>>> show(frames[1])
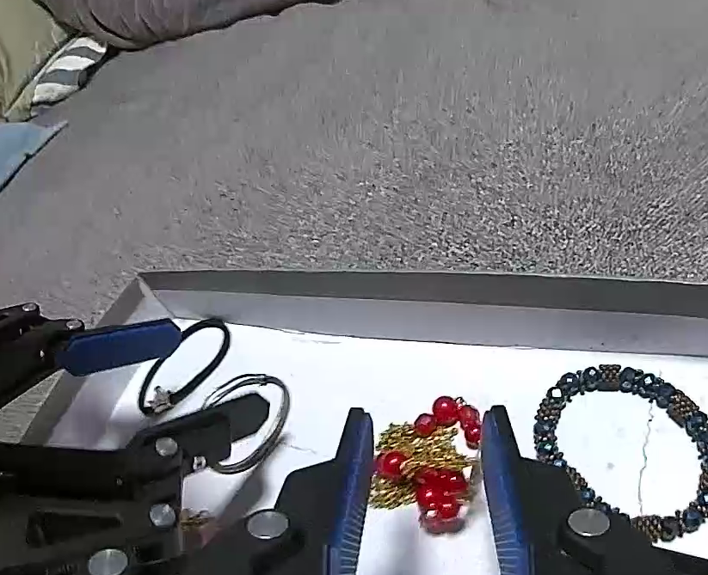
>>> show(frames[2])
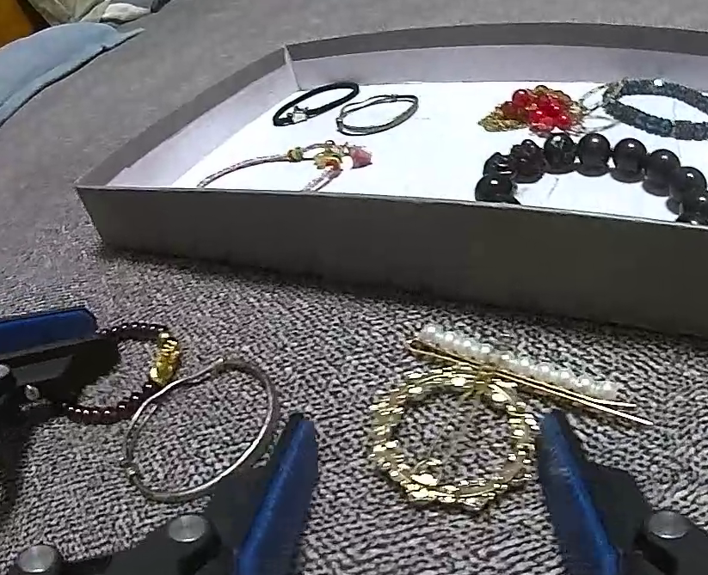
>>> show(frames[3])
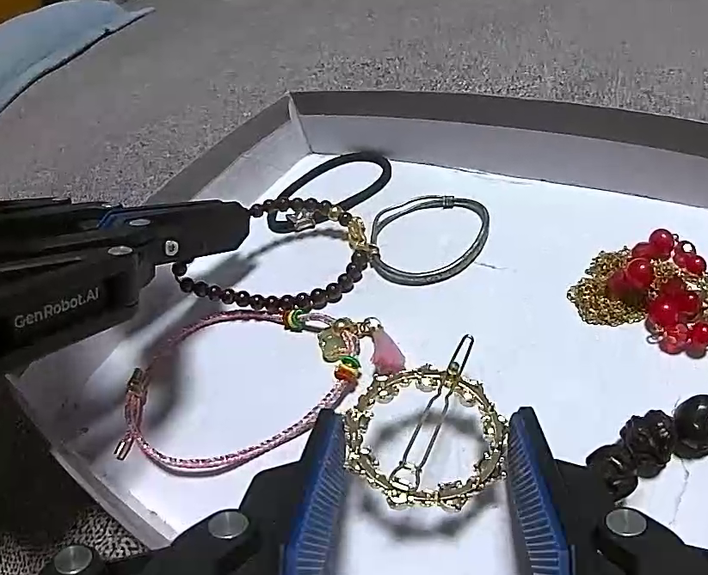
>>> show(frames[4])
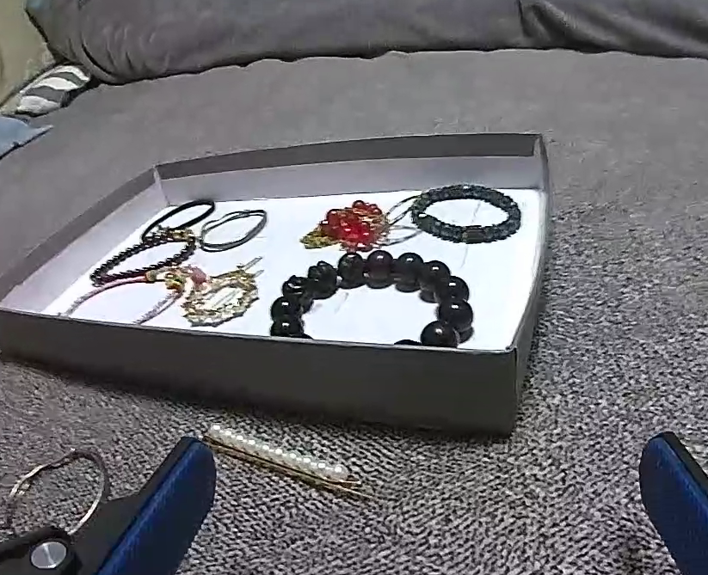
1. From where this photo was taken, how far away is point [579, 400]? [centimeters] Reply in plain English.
The camera is 16.4 cm from point [579, 400].
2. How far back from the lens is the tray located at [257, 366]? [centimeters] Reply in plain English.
The tray located at [257, 366] sits about 17.7 cm away.
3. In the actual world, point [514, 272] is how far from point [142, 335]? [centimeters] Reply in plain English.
About 16.1 cm.
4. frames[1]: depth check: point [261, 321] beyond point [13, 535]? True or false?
true
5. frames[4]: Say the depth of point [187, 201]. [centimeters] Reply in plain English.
About 39.9 cm.
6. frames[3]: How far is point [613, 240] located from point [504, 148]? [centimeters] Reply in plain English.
~6.2 cm
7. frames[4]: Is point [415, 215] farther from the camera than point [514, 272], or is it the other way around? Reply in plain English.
Looks like point [415, 215].
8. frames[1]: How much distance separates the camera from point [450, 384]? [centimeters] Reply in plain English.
I'd say 19.1 cm.
